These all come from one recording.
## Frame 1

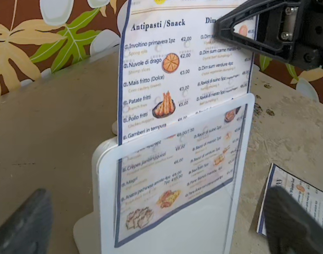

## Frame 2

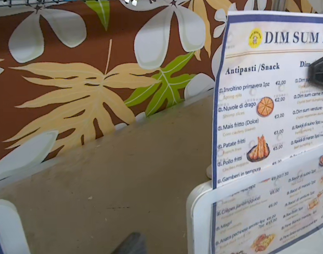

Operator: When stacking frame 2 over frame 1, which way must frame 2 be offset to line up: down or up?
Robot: up
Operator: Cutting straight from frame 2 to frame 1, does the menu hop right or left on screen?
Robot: left
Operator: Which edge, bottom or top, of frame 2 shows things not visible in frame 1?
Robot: top
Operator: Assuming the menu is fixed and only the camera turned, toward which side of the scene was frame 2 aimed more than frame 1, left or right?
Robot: left
